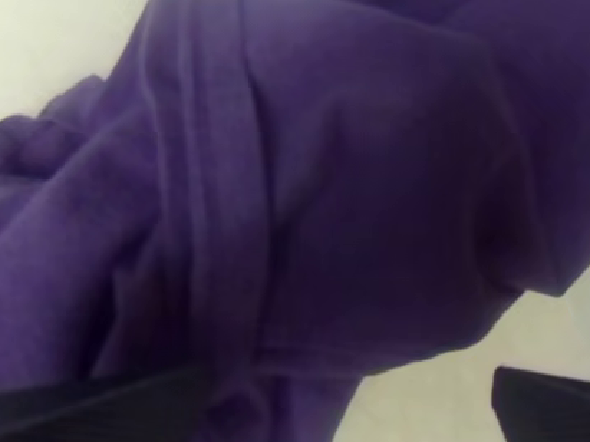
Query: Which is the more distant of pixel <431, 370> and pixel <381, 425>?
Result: pixel <431, 370>
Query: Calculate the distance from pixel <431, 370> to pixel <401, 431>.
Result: 4.6 centimeters
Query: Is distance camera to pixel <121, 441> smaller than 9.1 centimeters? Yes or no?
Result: yes
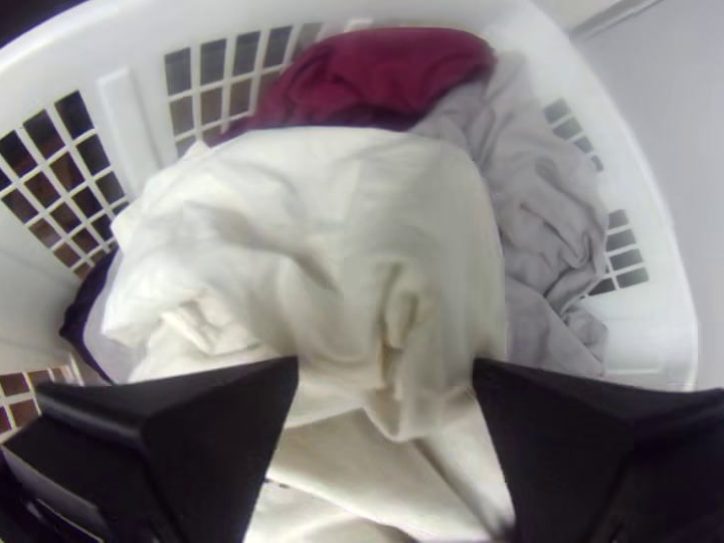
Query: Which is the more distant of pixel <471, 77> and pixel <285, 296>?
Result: pixel <471, 77>
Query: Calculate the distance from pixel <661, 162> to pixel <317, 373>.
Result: 51.3 centimeters
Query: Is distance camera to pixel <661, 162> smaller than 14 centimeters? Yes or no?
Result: no
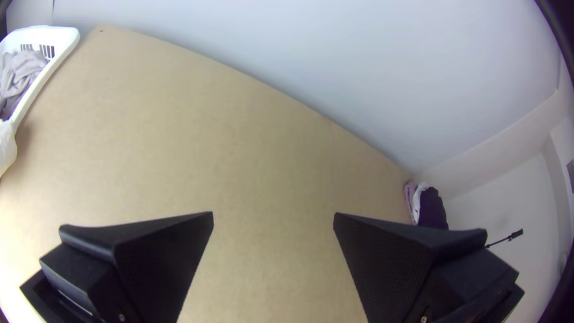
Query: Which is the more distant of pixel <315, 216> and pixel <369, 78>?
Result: pixel <369, 78>
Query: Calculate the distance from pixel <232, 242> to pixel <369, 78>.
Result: 54.6 centimeters
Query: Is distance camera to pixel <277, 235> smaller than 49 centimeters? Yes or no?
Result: yes
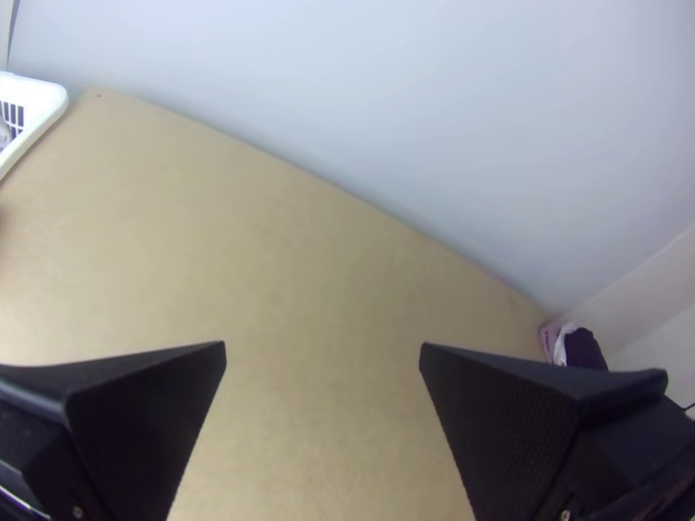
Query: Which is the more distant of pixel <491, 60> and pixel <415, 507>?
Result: pixel <491, 60>
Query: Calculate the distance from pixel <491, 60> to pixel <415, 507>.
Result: 65.3 centimeters
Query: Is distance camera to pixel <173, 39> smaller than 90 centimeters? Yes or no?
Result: yes
